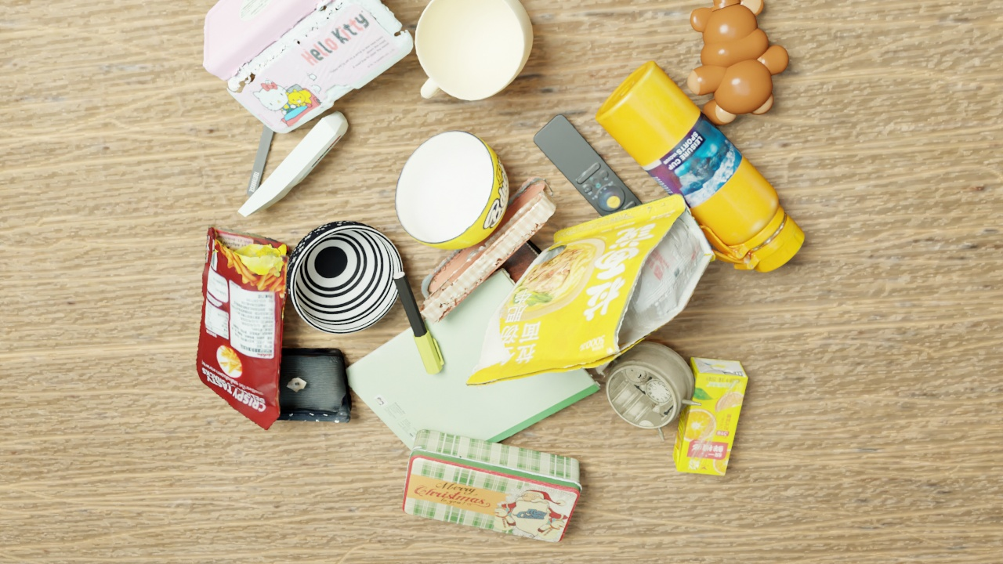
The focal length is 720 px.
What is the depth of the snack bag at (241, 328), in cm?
80.2
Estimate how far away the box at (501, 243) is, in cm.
75.0
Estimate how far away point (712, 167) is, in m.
0.67
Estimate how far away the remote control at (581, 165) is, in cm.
74.1
